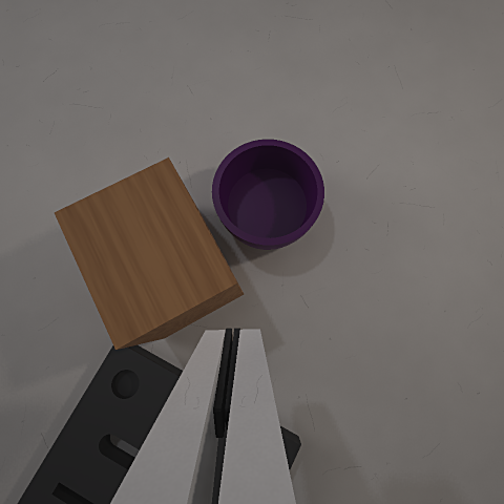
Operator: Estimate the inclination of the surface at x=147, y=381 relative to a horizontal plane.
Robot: approximately 0°
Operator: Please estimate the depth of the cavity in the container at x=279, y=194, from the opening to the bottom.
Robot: approximately 0.03m
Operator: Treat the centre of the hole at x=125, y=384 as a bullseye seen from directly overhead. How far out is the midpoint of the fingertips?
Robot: approximately 0.08m
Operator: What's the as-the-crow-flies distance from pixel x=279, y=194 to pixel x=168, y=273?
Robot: approximately 0.11m
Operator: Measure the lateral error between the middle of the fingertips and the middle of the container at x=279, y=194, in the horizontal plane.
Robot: approximately 0.09m
